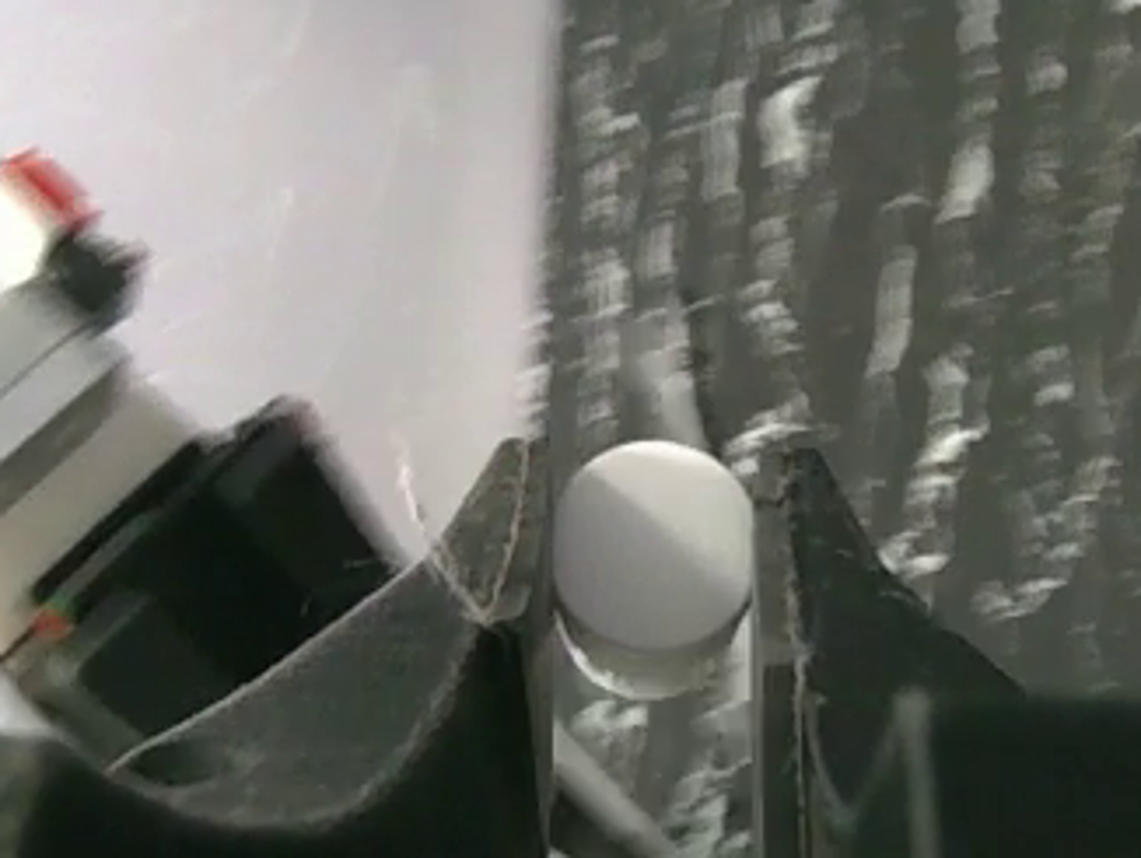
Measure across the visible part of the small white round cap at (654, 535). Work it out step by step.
Real span: about 2.4 cm
Endpoints: (654, 443), (654, 698)
Span in the image = 698 - 443 = 255 px
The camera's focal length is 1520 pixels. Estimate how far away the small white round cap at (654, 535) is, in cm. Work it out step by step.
Depth = focal length * real span / span in the image = 1520 * 2.4 / 255 = 14.3 cm
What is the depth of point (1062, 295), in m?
0.501
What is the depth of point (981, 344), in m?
0.537
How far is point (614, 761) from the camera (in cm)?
79.5
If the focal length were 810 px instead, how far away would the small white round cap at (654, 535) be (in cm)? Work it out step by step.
Depth = focal length * real span / span in the image = 810 * 2.4 / 255 = 7.6 cm
